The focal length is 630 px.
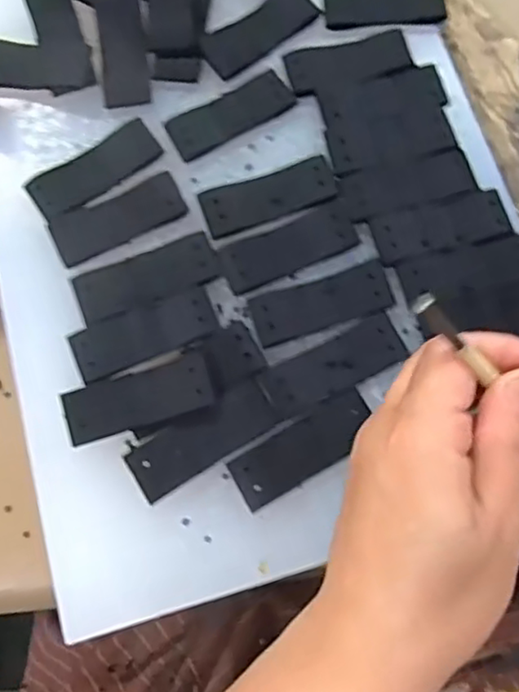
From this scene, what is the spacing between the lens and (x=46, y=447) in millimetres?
280

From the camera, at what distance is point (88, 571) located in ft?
0.893

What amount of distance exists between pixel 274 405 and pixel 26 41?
0.771 ft

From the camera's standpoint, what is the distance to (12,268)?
0.986ft

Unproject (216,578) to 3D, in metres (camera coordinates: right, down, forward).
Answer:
(-0.018, 0.098, 0.275)

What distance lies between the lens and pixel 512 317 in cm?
29.4

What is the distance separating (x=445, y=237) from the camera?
11.97 inches

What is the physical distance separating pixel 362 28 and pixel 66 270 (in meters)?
0.204

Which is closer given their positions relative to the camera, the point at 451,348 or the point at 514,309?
the point at 451,348

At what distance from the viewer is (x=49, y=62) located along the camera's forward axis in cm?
32.6

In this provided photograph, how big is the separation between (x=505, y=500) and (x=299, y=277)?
13.9 cm

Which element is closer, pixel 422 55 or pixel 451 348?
pixel 451 348

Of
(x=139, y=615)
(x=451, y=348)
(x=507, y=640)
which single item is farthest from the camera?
(x=507, y=640)

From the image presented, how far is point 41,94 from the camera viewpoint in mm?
324

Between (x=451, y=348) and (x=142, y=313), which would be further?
(x=142, y=313)

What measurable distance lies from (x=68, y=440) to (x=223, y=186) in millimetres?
142

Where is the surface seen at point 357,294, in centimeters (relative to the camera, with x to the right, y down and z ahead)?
(4.6, -2.4, 29.6)

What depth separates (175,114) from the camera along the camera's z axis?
319mm

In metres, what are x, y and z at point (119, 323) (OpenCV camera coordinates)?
(-0.066, -0.011, 0.294)

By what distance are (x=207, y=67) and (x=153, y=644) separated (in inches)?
12.49

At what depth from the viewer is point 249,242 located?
0.993 ft

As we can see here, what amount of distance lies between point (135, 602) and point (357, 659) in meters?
0.106

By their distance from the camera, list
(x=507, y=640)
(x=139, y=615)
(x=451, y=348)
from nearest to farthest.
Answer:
(x=451, y=348), (x=139, y=615), (x=507, y=640)
